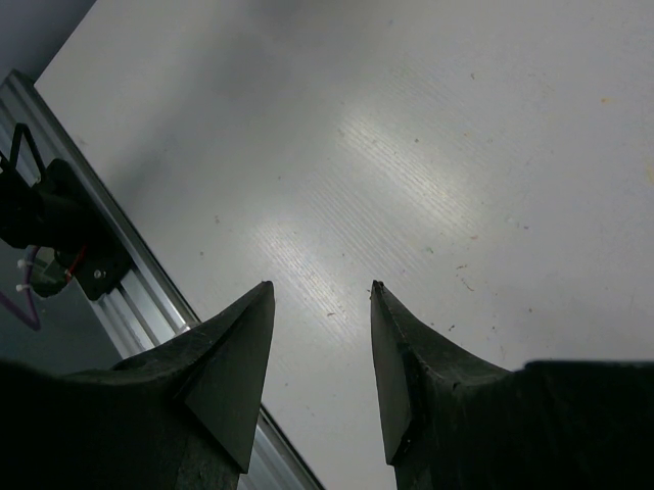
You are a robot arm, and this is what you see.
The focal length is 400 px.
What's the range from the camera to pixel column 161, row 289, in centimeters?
Somewhere near 44.2 cm.
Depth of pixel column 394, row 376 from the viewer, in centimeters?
Maybe 8.4 cm.
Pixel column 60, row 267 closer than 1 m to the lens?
Yes.
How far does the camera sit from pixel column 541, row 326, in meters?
That's 0.315 m.
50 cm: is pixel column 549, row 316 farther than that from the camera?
No.
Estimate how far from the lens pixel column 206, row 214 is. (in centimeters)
Somewhere near 44.0 cm.
